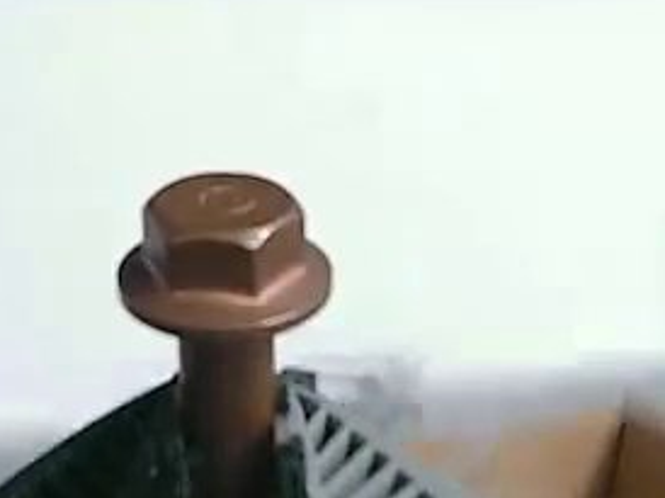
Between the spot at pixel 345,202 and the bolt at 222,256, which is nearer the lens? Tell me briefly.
The bolt at 222,256, it seems.

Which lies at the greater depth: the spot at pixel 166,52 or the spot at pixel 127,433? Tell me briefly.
The spot at pixel 166,52 is further away.

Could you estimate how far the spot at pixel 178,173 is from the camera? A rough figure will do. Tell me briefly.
Depth: 0.48 meters.

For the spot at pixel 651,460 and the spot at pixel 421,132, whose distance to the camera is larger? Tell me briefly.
The more distant is the spot at pixel 421,132.

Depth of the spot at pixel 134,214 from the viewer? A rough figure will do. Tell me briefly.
0.48 meters from the camera.

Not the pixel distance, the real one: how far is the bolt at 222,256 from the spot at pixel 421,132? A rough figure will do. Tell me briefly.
Roughly 0.42 meters in a straight line.

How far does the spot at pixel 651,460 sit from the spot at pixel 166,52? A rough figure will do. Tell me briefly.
Around 0.25 meters.

